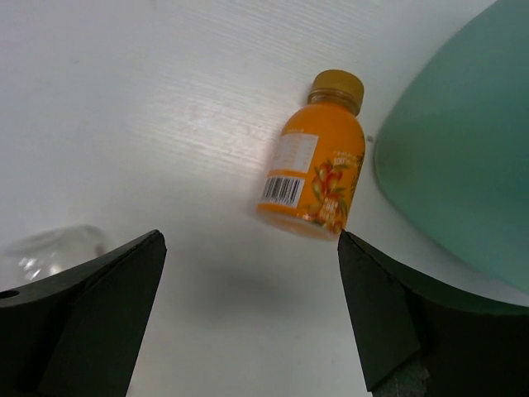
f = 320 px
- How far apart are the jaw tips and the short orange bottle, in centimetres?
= 7
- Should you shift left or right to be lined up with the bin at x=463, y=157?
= right
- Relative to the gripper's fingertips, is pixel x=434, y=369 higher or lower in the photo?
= lower
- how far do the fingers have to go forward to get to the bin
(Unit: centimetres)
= 4
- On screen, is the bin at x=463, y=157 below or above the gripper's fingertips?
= above
